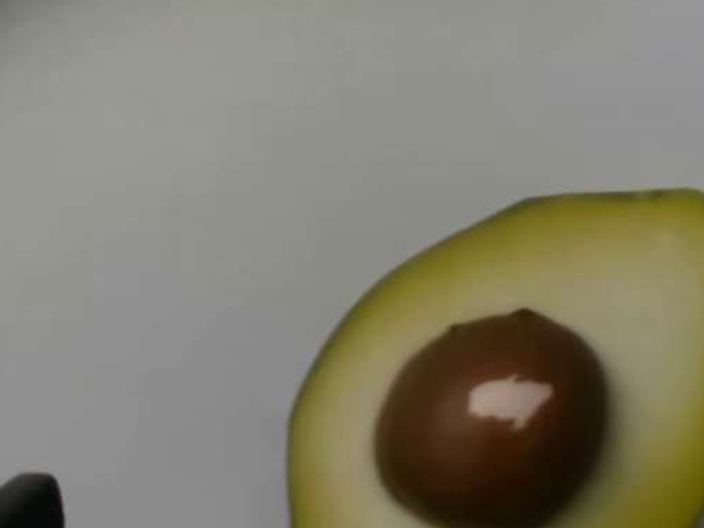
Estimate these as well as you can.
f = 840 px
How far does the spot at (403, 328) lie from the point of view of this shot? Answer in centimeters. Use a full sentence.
From where the picture was taken, the spot at (403, 328) is about 14.4cm away.
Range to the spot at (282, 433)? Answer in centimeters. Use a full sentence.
The spot at (282, 433) is at a depth of 17.2cm.
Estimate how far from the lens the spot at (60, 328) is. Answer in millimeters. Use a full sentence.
In camera coordinates, the spot at (60, 328) has a depth of 172mm.
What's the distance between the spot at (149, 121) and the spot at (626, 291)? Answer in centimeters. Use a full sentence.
The actual distance between the spot at (149, 121) and the spot at (626, 291) is close to 9.6cm.
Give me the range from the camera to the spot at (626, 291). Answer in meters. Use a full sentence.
The spot at (626, 291) appears at a camera distance of 0.142m.
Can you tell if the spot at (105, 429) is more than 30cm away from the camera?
Nope
